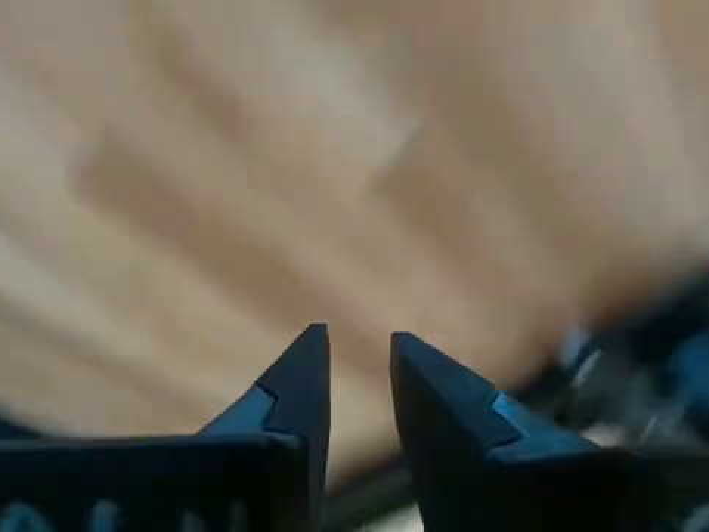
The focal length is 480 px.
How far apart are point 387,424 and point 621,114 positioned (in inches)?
9.76

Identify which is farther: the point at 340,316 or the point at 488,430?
the point at 340,316

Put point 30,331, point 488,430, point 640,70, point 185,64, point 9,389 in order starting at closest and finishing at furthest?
point 488,430, point 185,64, point 640,70, point 30,331, point 9,389

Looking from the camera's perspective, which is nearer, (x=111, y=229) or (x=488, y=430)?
(x=488, y=430)

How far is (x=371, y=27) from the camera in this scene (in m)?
0.197

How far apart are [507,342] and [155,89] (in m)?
0.251

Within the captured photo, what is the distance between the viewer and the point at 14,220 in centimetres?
22.8

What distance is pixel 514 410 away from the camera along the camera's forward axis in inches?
2.80

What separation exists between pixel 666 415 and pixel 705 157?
0.147 metres

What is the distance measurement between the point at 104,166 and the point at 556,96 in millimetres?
211

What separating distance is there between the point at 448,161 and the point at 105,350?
0.229 metres

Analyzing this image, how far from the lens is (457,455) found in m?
0.070

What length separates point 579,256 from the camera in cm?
28.1

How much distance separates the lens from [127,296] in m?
0.264

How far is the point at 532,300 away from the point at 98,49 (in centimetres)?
26.2

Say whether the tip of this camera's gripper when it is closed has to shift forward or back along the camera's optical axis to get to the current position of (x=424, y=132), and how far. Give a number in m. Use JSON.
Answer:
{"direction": "forward", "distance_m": 0.117}

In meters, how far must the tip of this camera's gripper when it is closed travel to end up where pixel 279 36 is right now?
0.145

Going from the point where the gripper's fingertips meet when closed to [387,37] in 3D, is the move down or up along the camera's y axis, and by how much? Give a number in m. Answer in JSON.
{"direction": "up", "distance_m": 0.114}

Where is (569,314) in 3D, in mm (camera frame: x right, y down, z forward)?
(134, 30, 308)

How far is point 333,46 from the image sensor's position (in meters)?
0.200

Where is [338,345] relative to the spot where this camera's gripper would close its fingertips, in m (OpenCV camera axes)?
(-0.014, 0.031, 0.196)

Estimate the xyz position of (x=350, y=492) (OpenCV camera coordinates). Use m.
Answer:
(-0.003, 0.182, 0.384)

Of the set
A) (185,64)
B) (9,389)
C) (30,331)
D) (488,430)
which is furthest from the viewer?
(9,389)

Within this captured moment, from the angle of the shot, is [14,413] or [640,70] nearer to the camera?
[640,70]

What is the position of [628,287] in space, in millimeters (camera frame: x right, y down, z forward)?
(166, 13, 301)

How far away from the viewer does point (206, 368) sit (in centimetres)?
30.6

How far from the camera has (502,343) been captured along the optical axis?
0.318 m
